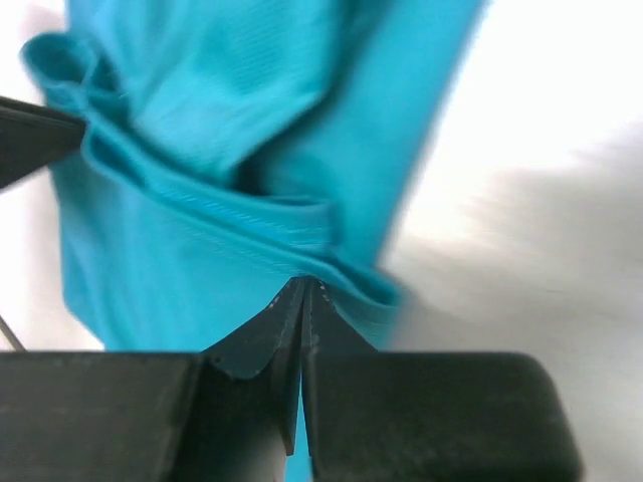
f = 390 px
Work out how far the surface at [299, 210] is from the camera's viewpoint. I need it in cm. 14.5 centimetres
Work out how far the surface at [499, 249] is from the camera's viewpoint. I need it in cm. 11.6 centimetres
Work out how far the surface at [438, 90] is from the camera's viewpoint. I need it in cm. 11.2 centimetres
